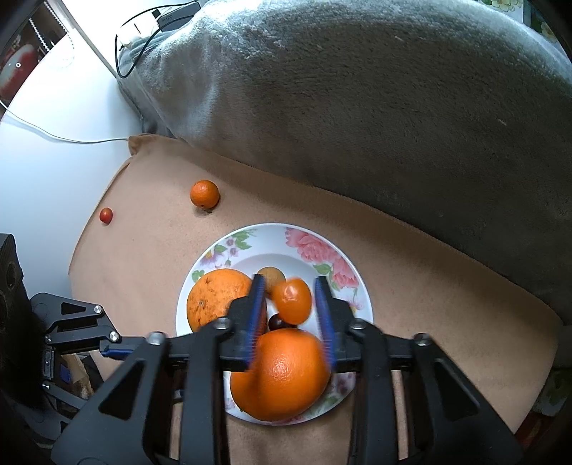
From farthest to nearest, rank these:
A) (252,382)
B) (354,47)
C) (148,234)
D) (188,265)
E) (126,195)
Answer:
(126,195) > (148,234) > (188,265) > (252,382) > (354,47)

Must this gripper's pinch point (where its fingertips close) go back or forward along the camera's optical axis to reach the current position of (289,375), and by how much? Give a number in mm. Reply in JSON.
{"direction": "back", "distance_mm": 24}

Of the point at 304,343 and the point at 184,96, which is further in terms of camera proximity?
the point at 184,96

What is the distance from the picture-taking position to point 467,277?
0.457ft

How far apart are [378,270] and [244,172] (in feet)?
0.64

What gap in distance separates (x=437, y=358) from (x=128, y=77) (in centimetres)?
49.6

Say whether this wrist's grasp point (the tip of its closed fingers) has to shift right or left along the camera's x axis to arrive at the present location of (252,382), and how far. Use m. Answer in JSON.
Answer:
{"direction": "left", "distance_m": 0.022}

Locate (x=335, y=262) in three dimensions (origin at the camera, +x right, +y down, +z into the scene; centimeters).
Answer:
(3.7, 2.8, 16.7)

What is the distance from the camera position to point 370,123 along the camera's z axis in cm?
10.6

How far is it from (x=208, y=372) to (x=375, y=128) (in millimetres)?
133

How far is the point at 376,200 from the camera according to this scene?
17.2cm

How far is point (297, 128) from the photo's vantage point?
0.14m

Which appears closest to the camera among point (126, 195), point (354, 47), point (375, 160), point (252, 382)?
point (354, 47)

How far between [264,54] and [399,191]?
12.8 cm

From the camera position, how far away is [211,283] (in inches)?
6.21

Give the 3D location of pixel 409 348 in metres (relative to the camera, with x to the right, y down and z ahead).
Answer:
(0.045, 0.045, 0.062)

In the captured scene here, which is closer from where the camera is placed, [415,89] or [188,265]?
[415,89]

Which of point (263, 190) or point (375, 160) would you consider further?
point (263, 190)

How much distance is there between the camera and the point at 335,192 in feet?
0.66

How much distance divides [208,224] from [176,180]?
4.75 inches

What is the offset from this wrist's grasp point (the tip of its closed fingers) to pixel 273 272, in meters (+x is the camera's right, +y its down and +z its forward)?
(-0.013, 0.003, 0.057)

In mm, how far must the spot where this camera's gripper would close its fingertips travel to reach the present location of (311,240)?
59

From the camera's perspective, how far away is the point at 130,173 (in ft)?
1.28

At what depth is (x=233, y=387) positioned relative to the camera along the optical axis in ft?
0.37

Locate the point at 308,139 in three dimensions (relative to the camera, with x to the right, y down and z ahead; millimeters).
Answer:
(15, -61, 146)

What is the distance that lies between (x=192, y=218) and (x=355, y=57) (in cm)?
25.8

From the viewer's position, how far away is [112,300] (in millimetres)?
263
